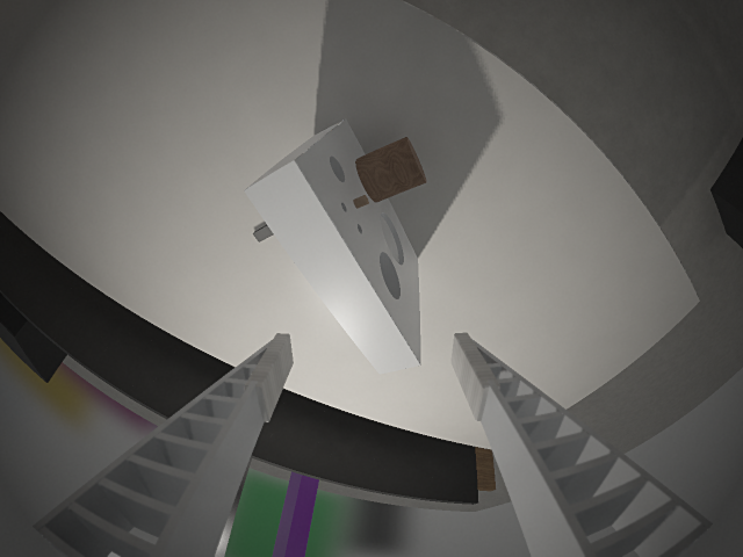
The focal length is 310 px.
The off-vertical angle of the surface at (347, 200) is 1 deg.
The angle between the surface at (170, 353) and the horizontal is 90 deg.
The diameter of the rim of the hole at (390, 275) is 37 millimeters.
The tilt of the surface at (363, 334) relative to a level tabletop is 0 deg.
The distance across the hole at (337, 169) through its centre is 20 millimeters.
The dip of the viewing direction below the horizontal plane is 52 deg.
